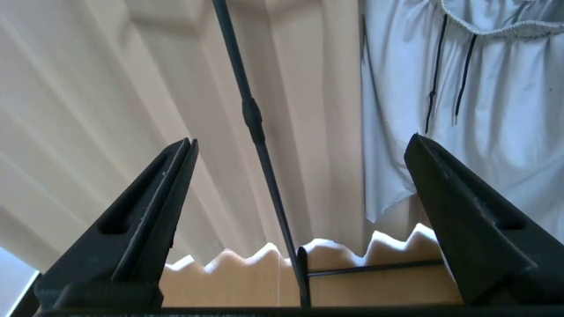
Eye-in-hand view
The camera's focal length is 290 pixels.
Q: Is the point at (343, 287) or is the point at (79, 17) the farther one from the camera?
Options: the point at (79, 17) | the point at (343, 287)
A: the point at (343, 287)
Q: Nearer to camera: the point at (238, 205), or the point at (177, 91)?
Options: the point at (238, 205) | the point at (177, 91)
A: the point at (177, 91)
Q: Between the point at (434, 261) and the point at (343, 287), how far is it?
Options: 35.9 cm | 55.2 cm | 84.8 cm
A: 35.9 cm
Q: what is distance of the point at (263, 105) to the camera
Options: 38.3 cm | 147.3 cm | 75.1 cm
A: 75.1 cm
Q: Would you say the point at (434, 261) or the point at (529, 177) is farther from the camera?
Options: the point at (529, 177) | the point at (434, 261)
A: the point at (434, 261)
Q: How far from the point at (177, 91) is the point at (263, 105)?
Options: 21.5 cm | 10.5 cm | 5.1 cm
A: 21.5 cm
Q: Please compute the straight-line distance between the point at (79, 17) and the point at (529, 177).
Options: 43.5 cm | 91.4 cm
A: 91.4 cm
